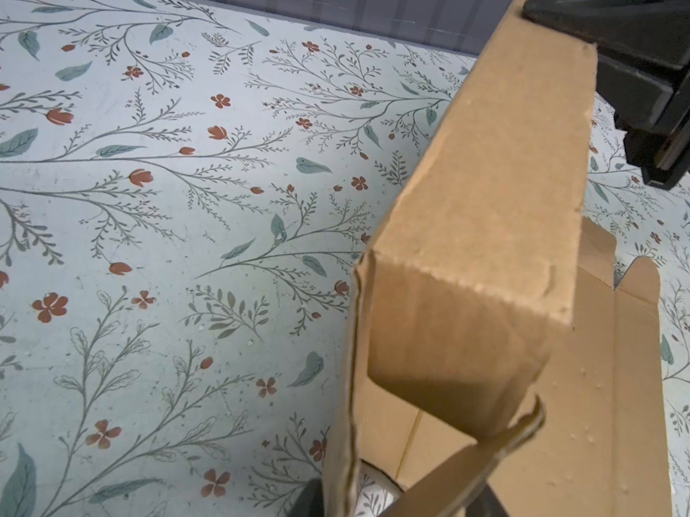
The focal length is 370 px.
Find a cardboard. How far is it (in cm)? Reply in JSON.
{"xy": [464, 273], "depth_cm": 8.2}
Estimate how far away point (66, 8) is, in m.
0.321
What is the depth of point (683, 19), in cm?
14.8
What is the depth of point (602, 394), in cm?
31.4
